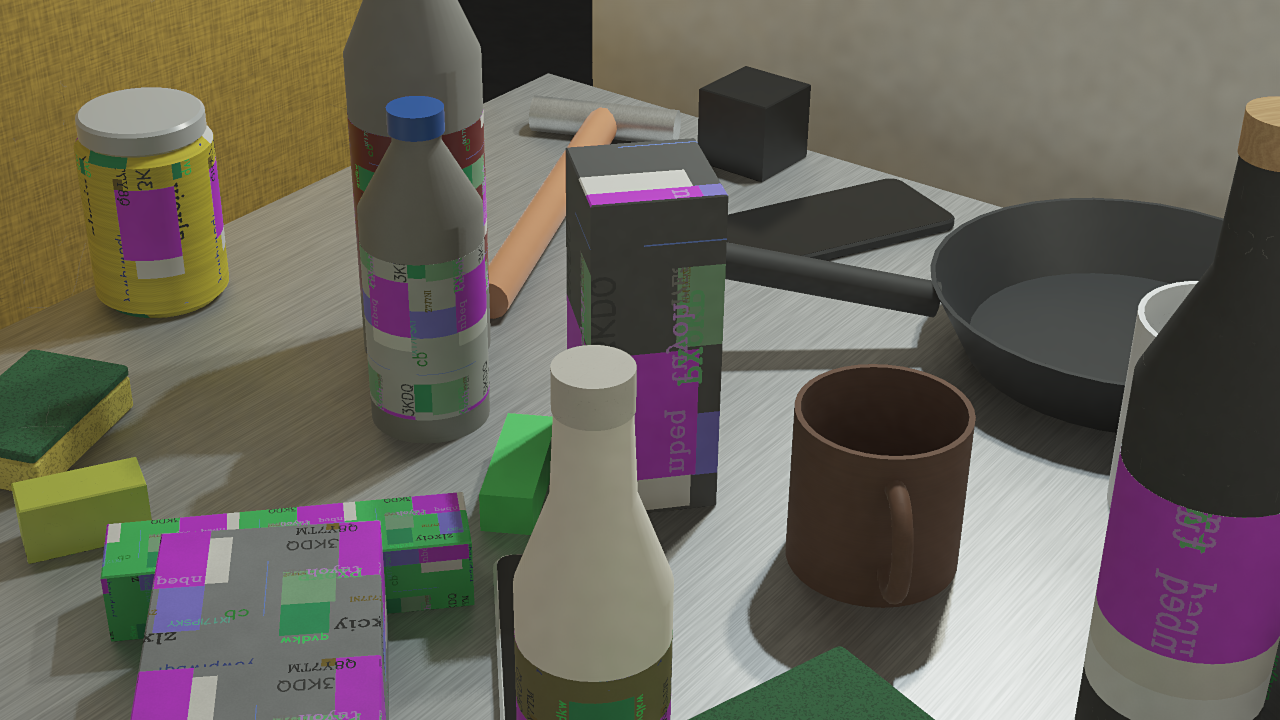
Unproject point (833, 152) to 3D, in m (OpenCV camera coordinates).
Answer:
(0.151, -0.162, 1.449)

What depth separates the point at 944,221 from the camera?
1.252m

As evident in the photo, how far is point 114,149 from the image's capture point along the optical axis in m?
1.081

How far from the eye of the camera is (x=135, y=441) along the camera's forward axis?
1020 millimetres

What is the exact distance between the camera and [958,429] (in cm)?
91.3

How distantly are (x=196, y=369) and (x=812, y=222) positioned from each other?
42.1cm

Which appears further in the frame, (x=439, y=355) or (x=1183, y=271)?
(x=1183, y=271)

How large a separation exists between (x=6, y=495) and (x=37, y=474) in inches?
0.95

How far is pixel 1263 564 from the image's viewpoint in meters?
0.723

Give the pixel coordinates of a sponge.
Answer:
[56,412]

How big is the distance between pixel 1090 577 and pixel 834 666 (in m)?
0.182

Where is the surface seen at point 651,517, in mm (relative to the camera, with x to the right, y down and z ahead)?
(6, 82, 964)

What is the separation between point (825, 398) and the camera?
0.928m

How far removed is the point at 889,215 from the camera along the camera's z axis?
49.53 inches

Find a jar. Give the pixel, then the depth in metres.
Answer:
(151, 201), 1.095 metres

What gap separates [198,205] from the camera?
3.657 feet

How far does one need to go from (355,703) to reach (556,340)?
16.29 inches

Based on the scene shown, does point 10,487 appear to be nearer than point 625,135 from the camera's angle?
Yes

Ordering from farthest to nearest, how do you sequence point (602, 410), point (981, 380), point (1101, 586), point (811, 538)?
point (981, 380)
point (811, 538)
point (1101, 586)
point (602, 410)
